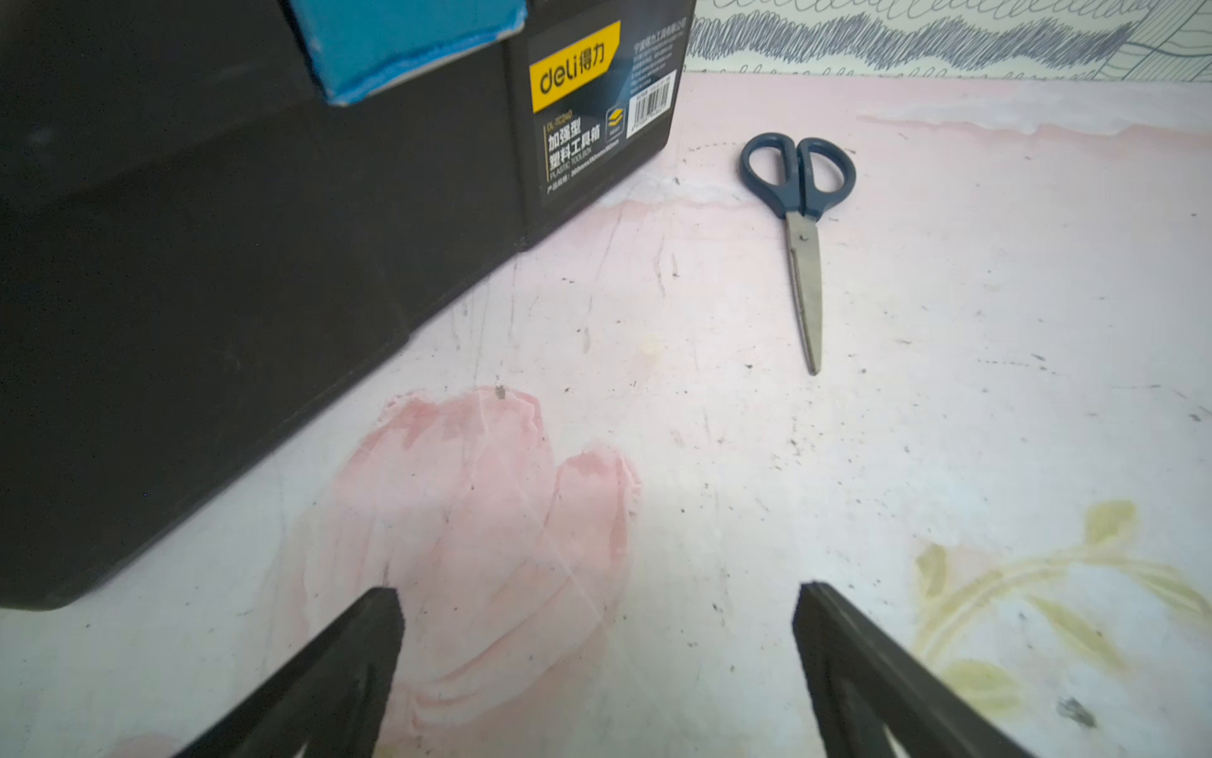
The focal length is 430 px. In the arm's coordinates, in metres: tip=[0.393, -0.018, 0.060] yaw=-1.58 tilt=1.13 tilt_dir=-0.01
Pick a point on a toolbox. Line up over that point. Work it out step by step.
Toolbox: pixel (261, 263)
Going straight down, the gripper lands at: (597, 640)
Offset right in the image ≈ -0.091 m
Offset up in the image ≈ 0.073 m
Image right, in the arm's axes = (cos(yaw), sin(yaw)) = (cos(-1.58), sin(-1.58)) = (-0.009, -1.000)
Image up, in the arm's axes = (-sin(yaw), cos(yaw)) = (1.000, -0.009)
Move = offset right × image right + offset up × image up = -0.091 × (-0.009, -1.000) + 0.073 × (1.000, -0.009) = (0.074, 0.090) m
Target = tip + move = (0.393, -0.018) + (0.074, 0.090) = (0.467, 0.072) m
Distance to move = √(0.074² + 0.090²) = 0.117 m
Lined up before moving (within 0.02 m)? 0.117 ≥ 0.02, so no
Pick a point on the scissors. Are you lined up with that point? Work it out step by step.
Scissors: pixel (804, 216)
Going straight down, the gripper lands at: (597, 640)
Offset right in the image ≈ 0.116 m
Offset up in the image ≈ 0.190 m
Image right, in the arm's axes = (cos(yaw), sin(yaw)) = (cos(-1.58), sin(-1.58)) = (-0.009, -1.000)
Image up, in the arm's axes = (-sin(yaw), cos(yaw)) = (1.000, -0.009)
Move = offset right × image right + offset up × image up = 0.116 × (-0.009, -1.000) + 0.190 × (1.000, -0.009) = (0.189, -0.118) m
Target = tip + move = (0.393, -0.018) + (0.189, -0.118) = (0.582, -0.136) m
Distance to move = √(0.189² + (-0.118)²) = 0.223 m
Lined up (within 0.02 m)? 0.223 ≥ 0.02, so no
